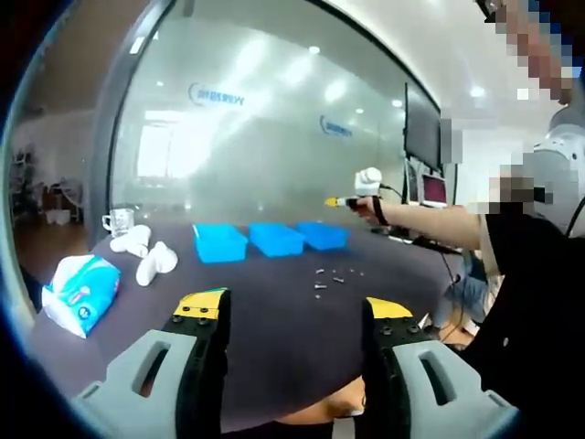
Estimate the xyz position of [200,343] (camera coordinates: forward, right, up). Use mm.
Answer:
(57, -39, -53)

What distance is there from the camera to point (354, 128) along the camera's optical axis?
3.425 ft

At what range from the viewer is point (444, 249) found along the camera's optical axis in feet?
2.050

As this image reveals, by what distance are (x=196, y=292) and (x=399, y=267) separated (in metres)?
0.496

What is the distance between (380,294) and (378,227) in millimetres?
758

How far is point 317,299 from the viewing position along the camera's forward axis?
31.1cm

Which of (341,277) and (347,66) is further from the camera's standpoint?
(347,66)

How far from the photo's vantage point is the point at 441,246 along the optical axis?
2.098ft

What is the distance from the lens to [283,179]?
33.93 inches

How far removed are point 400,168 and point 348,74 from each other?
2.805 ft

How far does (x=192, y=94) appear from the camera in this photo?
0.567 m

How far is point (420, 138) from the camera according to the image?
0.823m

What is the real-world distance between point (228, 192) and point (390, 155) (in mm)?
1173

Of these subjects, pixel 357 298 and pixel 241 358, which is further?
pixel 357 298

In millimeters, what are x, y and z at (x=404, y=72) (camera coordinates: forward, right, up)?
(1330, 1057, 1370)

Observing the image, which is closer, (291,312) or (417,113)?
(291,312)

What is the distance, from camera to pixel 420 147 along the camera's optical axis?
0.823m

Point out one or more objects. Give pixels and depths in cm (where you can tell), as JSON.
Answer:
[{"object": "monitor", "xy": [421, 129], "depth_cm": 81.9}, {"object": "person", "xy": [530, 274]}, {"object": "dark table", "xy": [275, 319], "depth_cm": 24.5}, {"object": "tissue pack", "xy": [79, 291]}, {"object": "glass mug", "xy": [117, 219]}, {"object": "frosted glass wall", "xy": [275, 137]}]
